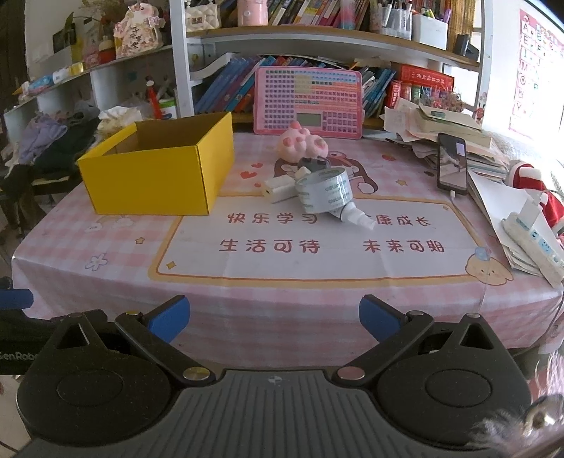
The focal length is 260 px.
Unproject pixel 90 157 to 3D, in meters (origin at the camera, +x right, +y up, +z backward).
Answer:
(-0.331, 0.141, -0.383)

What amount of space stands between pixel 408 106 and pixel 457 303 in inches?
27.06

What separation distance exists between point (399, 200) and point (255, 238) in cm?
27.9

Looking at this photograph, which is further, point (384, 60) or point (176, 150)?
point (384, 60)

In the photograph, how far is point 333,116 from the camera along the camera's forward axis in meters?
0.698

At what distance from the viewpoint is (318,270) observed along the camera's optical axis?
32.2 centimetres

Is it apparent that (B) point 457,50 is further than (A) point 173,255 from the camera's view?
Yes

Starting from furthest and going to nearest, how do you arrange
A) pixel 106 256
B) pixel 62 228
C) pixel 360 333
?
pixel 62 228 > pixel 106 256 > pixel 360 333

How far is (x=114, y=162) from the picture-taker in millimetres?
357

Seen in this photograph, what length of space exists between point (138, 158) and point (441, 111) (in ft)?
2.458

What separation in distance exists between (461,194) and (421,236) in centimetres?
21.3

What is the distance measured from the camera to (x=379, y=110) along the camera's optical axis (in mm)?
749

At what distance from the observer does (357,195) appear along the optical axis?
1.516 feet

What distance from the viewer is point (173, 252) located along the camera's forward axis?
0.350 meters

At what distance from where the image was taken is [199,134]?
53.3 cm

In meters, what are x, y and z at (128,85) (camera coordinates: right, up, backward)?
(-0.647, 0.673, -0.920)

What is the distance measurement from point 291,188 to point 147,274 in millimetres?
263

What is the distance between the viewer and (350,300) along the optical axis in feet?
0.937

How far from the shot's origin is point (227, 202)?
44.7 centimetres

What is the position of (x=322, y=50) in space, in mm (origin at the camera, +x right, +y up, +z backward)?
(180, 668, -776)

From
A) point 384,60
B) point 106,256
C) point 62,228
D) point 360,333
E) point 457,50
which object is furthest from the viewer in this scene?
point 384,60

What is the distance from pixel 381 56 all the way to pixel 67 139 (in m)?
1.086

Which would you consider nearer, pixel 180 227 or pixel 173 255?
pixel 173 255
